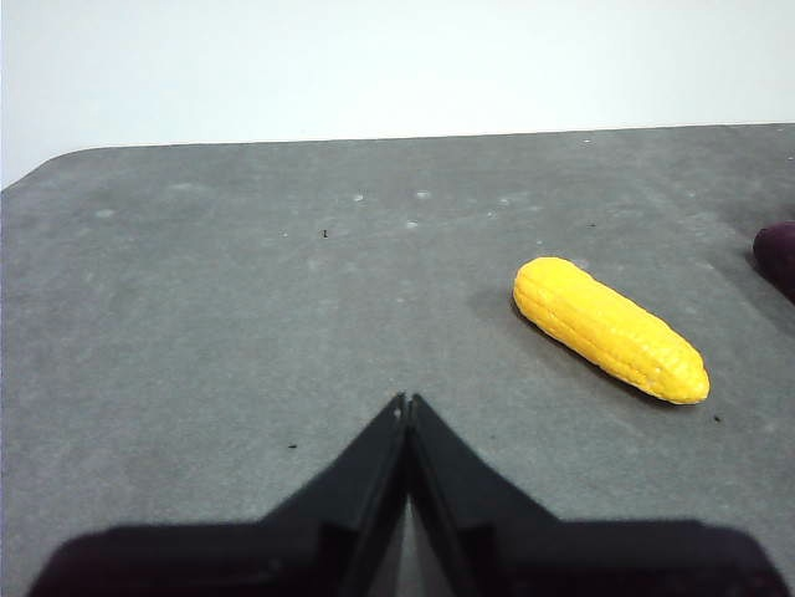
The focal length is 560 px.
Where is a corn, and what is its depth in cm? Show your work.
Location: (609, 330)
Opposite edges: (517, 271), (708, 394)
Size in the image = √((708 - 517)² + (394 - 271)²) = 227 px
True size ≈ 13.2 cm
Depth = focal length × true size / size in the image = 560 × 13.2 / 227 = 32.6 cm
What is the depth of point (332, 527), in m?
0.061
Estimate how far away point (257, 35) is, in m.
0.667
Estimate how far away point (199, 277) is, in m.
0.431
